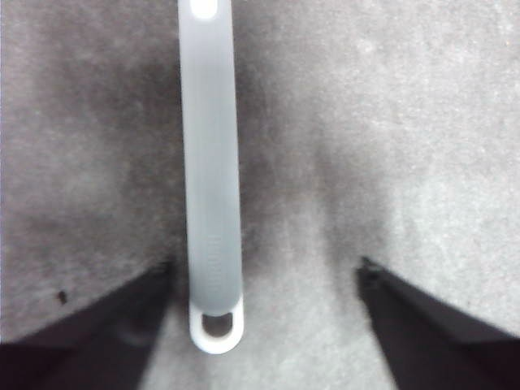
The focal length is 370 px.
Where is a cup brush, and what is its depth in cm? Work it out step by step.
Position in the image: (212, 162)
Endpoints: (184, 177), (238, 175)
Apparent size = sqrt((238 - 184)**2 + (177 - 175)**2) = 54 px
True size ~ 1.9 cm
Depth = focal length * true size / apparent size = 370 * 1.9 / 54 = 13.0 cm
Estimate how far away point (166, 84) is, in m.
0.142
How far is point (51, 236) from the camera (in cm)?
12.6
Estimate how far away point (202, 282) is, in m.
0.128
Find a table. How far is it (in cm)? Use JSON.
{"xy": [422, 122], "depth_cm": 17.1}
